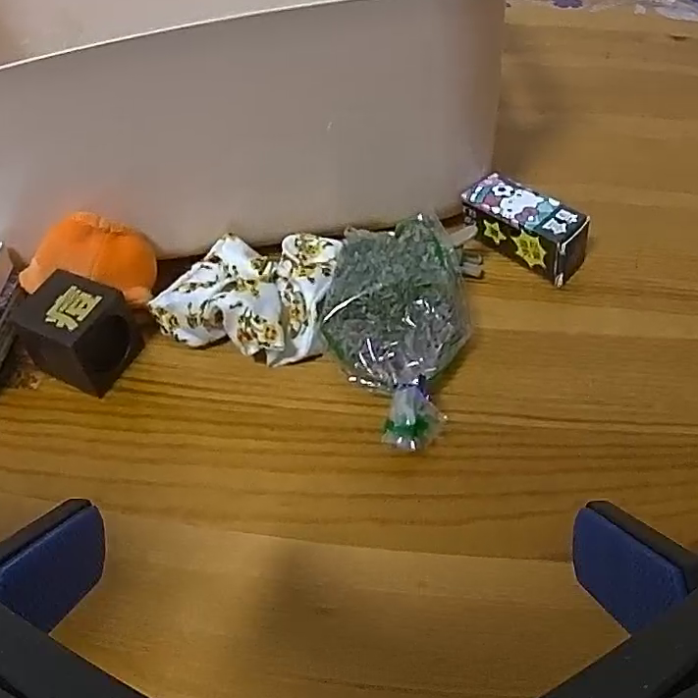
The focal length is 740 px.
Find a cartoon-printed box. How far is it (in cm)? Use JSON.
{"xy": [530, 227], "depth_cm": 28.5}
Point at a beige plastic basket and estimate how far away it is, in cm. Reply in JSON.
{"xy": [257, 67], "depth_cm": 24.7}
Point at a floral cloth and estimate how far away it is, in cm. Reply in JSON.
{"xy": [246, 297], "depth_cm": 26.9}
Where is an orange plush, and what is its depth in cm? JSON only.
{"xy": [110, 253], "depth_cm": 28.8}
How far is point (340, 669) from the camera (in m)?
0.20
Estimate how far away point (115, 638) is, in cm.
21.1
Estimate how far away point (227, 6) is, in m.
0.41
